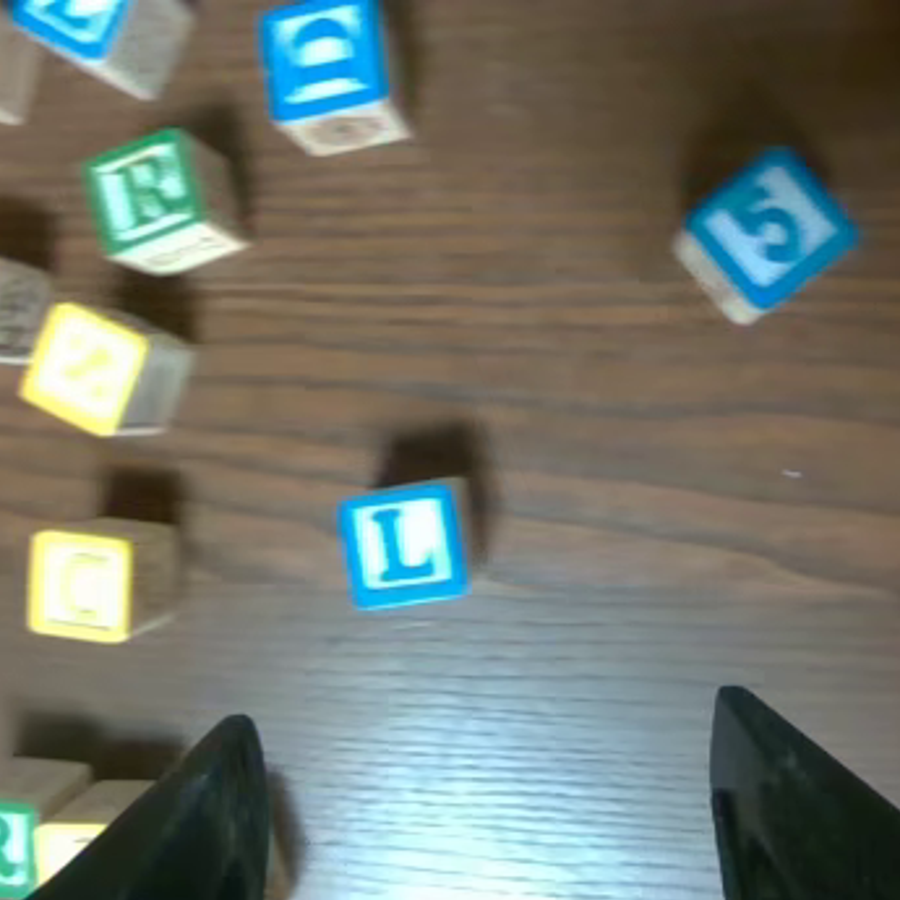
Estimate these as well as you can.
To bring the tool in line with the green-edged cube at pixel <163, 183>, nudge it left.
For the fingers to line up with the yellow cube at pixel <110, 369>, the hand should shift 10 cm left.
The gap from the gripper tips to the blue-framed cube at pixel <770, 233> is around 16 cm.
The distance from the camera to the yellow cube at pixel <110, 369> is 24 cm.
Aligning the fingers with the green-edged cube at pixel <163, 183>, as seen in the wrist camera, takes a vertical move of 5 cm up.
In the gripper's forward direction, the gap from the tips to the green-edged cube at pixel <163, 183> measures 17 cm.
